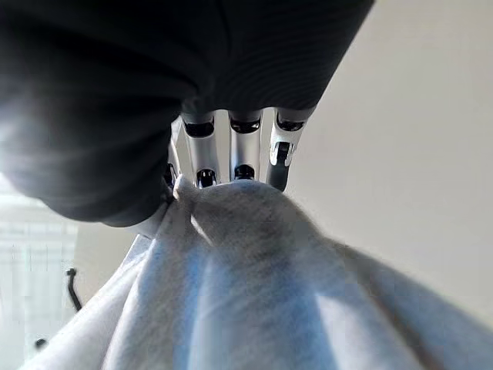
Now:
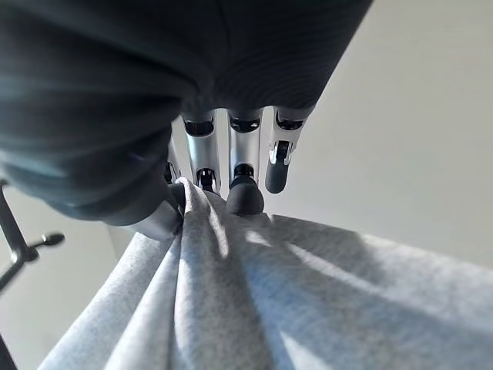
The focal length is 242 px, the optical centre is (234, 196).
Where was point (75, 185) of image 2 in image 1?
on the gripper
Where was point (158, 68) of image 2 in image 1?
on the gripper
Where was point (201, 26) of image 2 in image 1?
on the gripper
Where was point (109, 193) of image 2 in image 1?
on the gripper
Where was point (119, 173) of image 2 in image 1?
on the gripper
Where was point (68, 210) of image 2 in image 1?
on the gripper
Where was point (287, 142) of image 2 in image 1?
on the gripper
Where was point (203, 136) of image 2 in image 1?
on the gripper
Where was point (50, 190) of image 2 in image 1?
on the gripper
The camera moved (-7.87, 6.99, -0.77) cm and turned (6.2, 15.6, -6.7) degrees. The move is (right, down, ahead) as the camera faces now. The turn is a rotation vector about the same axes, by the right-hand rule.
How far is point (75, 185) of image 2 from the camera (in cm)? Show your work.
Match in image 1: it moves with the camera, so can't triangulate
Depth ≈ 5.9 cm
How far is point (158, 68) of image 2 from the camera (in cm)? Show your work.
Match in image 1: it moves with the camera, so can't triangulate
Depth ≈ 5.2 cm
